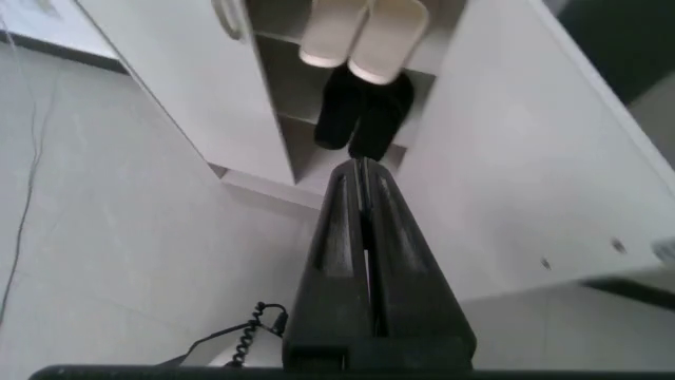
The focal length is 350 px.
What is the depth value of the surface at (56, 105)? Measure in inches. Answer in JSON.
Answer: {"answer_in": 51.0}
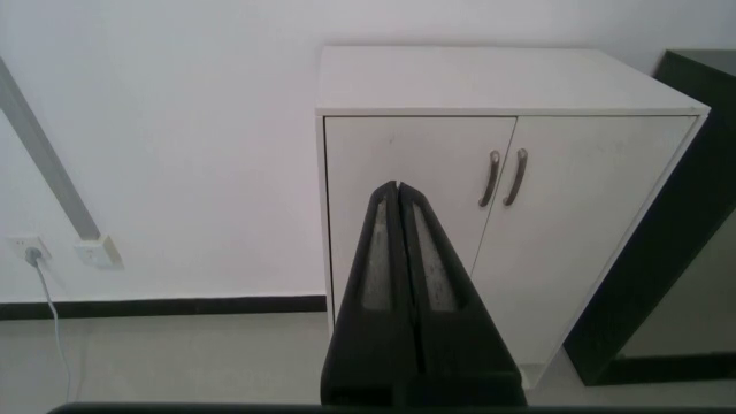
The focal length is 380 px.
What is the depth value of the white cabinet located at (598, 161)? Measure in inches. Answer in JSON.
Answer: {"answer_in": 22.6}
